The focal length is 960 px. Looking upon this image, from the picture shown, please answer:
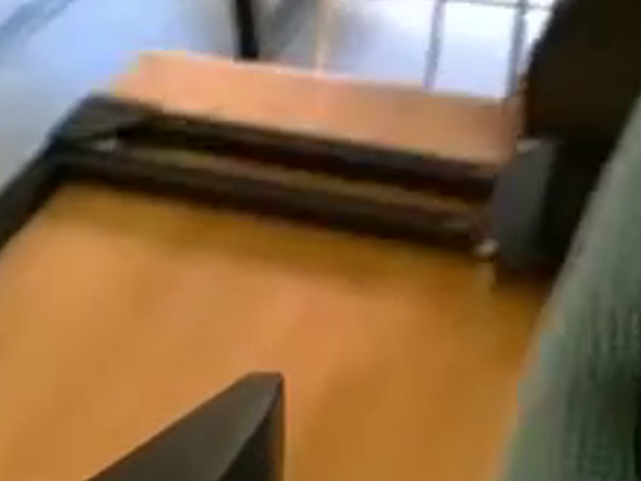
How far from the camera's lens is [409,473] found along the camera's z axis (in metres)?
0.480

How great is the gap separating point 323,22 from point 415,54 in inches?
11.81

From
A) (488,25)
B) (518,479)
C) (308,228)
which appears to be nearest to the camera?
(518,479)

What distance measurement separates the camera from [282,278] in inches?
23.46

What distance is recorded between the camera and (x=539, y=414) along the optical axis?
0.107m

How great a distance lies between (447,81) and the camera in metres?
2.288

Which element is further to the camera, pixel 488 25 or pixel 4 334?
pixel 488 25

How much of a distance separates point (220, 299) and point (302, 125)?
18.1cm

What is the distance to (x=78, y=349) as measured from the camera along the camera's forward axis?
1.849 ft

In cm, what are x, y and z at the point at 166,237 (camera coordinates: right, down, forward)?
(-9.9, -0.2, 63.4)

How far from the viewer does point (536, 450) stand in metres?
0.107

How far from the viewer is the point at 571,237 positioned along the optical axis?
55.5cm

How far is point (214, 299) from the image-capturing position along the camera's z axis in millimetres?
587

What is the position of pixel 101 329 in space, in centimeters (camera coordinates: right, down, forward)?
(-12.8, 5.3, 57.5)

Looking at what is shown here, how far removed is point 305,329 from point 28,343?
163 millimetres

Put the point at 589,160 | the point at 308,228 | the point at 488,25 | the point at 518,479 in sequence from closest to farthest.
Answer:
the point at 518,479
the point at 589,160
the point at 308,228
the point at 488,25

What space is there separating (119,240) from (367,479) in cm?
25.0

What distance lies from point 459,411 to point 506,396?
28 mm

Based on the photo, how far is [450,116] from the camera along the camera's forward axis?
70.8cm

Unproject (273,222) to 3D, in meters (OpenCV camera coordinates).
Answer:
(-0.030, -0.011, 0.636)

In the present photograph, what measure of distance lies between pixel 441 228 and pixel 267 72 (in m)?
0.246

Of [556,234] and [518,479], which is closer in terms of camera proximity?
[518,479]

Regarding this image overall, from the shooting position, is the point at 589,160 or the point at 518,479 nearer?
the point at 518,479
